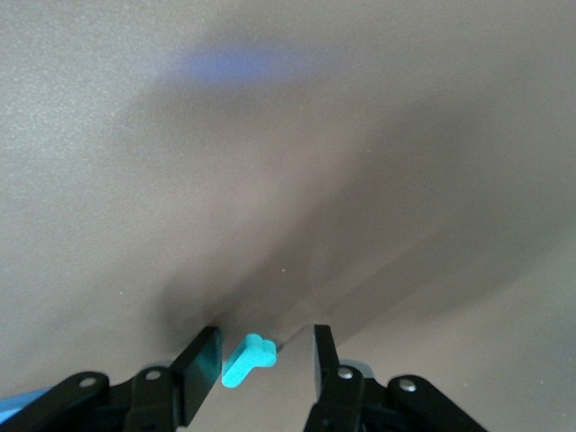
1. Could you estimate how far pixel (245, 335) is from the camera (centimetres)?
15.6 cm
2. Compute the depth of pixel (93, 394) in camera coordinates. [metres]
0.102 m
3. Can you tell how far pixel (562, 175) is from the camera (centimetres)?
15.4 cm
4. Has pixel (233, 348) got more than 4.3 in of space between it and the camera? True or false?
true
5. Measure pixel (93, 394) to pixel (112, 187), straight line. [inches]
2.7 in
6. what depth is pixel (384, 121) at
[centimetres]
13.3 cm
